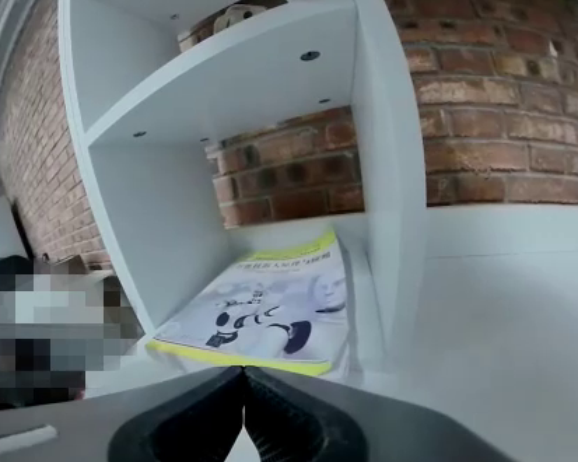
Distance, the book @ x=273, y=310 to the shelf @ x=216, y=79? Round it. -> Roughly 21 cm in a straight line.
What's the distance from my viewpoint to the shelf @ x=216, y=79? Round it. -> Estimated at 14 cm.
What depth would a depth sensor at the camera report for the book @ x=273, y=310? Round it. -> Maybe 20 cm.
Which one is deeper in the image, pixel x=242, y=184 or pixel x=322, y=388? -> That's pixel x=242, y=184.
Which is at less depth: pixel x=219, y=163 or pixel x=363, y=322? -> Pixel x=363, y=322 sits closer.
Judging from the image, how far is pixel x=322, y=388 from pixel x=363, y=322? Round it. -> Estimated: 14 cm.
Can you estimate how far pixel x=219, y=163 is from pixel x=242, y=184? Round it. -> Approximately 8 cm.
